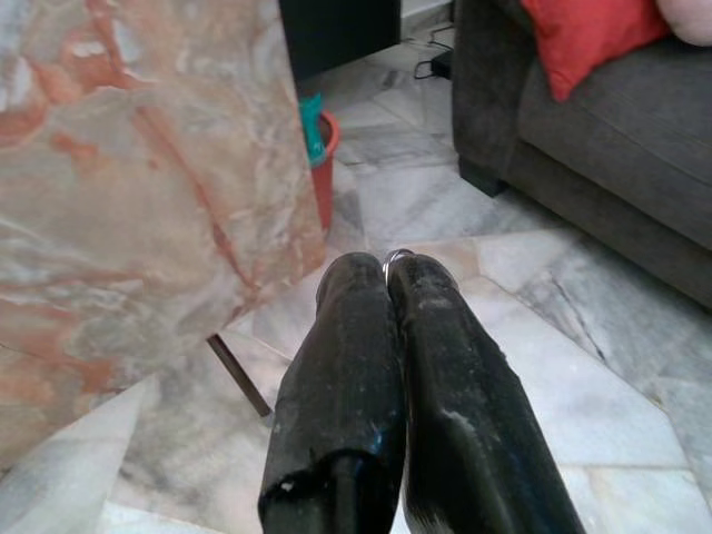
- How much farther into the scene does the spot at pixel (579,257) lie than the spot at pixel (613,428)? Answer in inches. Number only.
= 8.5
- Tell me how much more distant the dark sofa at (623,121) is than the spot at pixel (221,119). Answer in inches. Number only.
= 9.9
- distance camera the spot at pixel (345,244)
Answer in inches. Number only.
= 41.0
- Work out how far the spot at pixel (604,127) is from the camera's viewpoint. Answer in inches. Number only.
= 30.0
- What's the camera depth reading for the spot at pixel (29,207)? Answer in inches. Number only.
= 16.2
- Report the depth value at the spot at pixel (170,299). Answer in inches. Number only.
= 22.6
